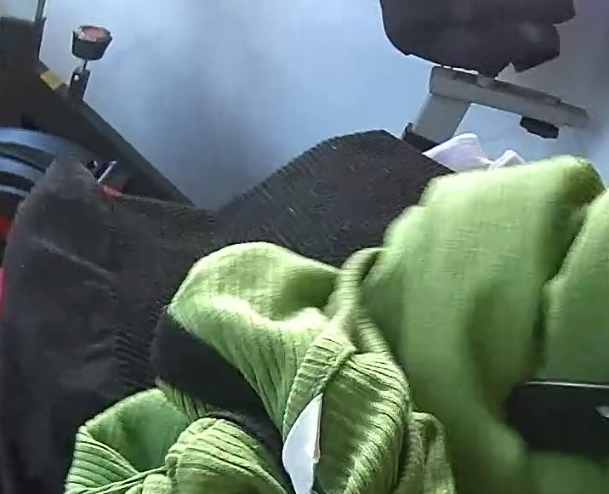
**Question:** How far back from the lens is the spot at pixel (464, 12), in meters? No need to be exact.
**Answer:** around 0.66 m

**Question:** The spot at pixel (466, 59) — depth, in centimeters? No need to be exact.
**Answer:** around 71 cm

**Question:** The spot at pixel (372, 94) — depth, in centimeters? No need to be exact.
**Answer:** around 103 cm

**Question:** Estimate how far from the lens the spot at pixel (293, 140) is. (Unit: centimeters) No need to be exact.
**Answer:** around 113 cm

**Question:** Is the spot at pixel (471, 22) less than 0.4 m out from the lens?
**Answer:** nope

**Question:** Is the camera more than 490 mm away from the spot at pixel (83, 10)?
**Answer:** yep

